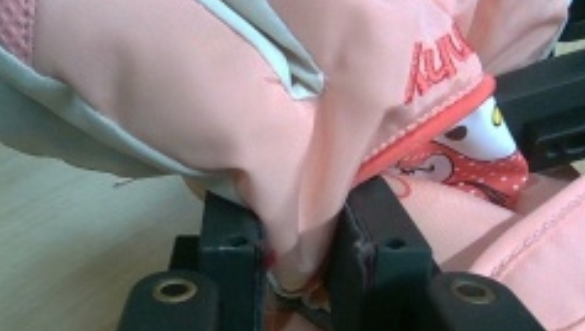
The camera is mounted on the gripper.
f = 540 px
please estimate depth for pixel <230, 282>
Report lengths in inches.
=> 3.0
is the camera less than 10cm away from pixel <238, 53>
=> Yes
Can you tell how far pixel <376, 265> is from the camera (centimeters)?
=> 7.5
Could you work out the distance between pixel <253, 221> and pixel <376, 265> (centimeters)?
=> 2.1
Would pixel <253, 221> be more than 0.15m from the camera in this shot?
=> No
